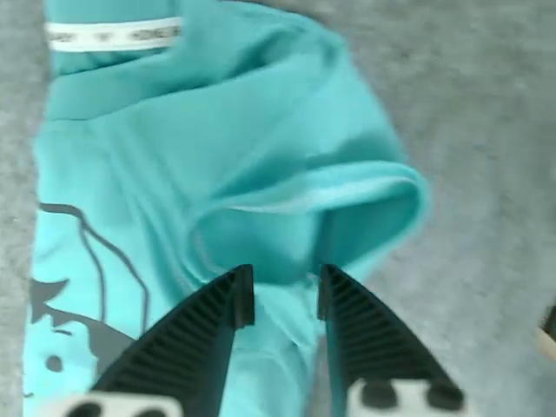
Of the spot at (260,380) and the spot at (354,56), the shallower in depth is the spot at (354,56).
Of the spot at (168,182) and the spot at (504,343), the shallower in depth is the spot at (168,182).
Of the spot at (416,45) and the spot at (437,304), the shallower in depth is the spot at (416,45).
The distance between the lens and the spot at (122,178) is seven inches.
